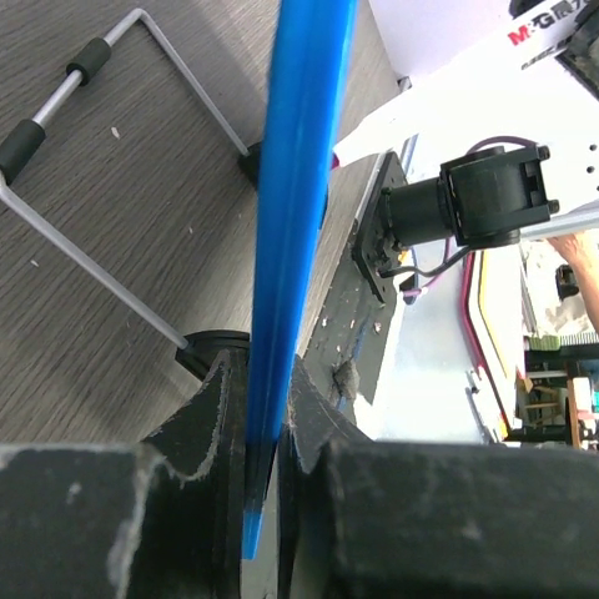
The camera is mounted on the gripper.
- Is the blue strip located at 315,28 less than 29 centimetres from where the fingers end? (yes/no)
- Yes.
